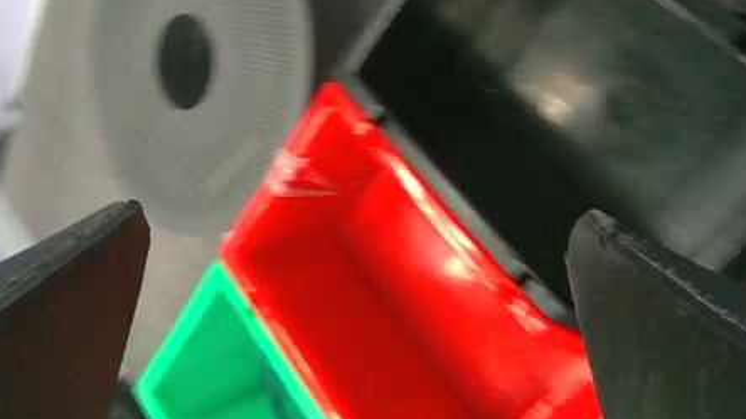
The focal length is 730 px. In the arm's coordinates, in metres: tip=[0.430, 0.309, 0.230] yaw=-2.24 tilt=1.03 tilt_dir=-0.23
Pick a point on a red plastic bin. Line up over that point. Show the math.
Red plastic bin: pixel (443, 374)
Where the gripper would land: (637, 184)
Gap right in the picture: about -0.105 m
Gap up in the picture: about -0.105 m
Picture right, in the arm's axes = (cos(yaw), sin(yaw)) = (cos(-2.24), sin(-2.24)) = (-0.620, -0.784)
Picture up, in the arm's axes = (-sin(yaw), cos(yaw)) = (0.784, -0.620)
Move = gap right * picture right + gap up * picture up = -0.105 * (-0.620, -0.784) + (-0.105) * (0.784, -0.620) = (-0.017, 0.147) m
New position = tip + move = (0.430, 0.309) + (-0.017, 0.147) = (0.413, 0.456) m
Length of the move = sqrt((-0.017)^2 + 0.147^2) = 0.148 m
Lined up already (within 0.02 m)? 0.148 >= 0.02, so no
